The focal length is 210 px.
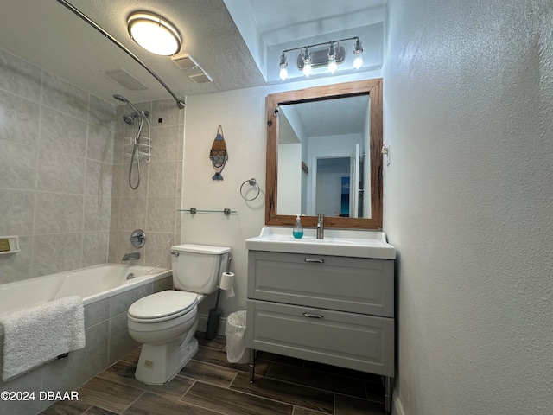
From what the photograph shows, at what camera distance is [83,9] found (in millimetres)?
1192

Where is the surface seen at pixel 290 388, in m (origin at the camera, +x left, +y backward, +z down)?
(-0.09, -1.28, 1.11)

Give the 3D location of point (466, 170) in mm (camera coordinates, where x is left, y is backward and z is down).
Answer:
(-454, -502, -88)

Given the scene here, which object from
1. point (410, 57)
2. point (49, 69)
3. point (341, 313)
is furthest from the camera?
point (49, 69)

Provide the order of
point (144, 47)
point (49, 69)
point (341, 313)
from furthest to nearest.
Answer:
point (49, 69), point (144, 47), point (341, 313)

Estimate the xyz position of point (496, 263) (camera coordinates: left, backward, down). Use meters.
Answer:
(-0.42, -0.41, 0.11)

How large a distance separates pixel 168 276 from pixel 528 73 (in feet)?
7.54

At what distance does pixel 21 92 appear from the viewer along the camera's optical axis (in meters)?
1.59

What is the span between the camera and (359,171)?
1.58 m

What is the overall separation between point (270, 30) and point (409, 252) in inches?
71.3

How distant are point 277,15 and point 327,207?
1421 mm

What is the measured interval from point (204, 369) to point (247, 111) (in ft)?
6.62

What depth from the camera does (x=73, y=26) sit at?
4.28 ft

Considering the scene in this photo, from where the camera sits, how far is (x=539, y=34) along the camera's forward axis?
0.31 metres

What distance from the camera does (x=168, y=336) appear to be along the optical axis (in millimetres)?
1276

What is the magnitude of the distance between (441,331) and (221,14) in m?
1.76

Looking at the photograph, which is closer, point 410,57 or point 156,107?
point 410,57

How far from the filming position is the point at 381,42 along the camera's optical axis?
1.55m

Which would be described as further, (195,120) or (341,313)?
(195,120)

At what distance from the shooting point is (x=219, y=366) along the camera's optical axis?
1.46 meters

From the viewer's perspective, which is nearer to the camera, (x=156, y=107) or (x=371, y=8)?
(x=371, y=8)

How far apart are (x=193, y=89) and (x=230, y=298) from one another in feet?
6.38

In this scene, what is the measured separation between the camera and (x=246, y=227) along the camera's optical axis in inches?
72.7
